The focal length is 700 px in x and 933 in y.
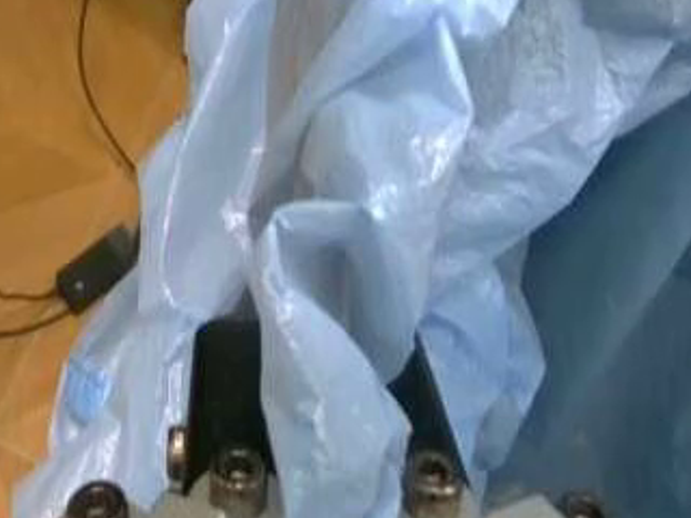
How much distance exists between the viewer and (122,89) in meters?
1.212

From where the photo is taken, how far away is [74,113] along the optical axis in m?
1.162

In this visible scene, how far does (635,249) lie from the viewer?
7.37 inches

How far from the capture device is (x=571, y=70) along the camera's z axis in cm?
14.1

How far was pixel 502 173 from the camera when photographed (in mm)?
130

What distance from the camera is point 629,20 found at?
14.7 centimetres

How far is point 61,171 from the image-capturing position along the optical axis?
1097 millimetres
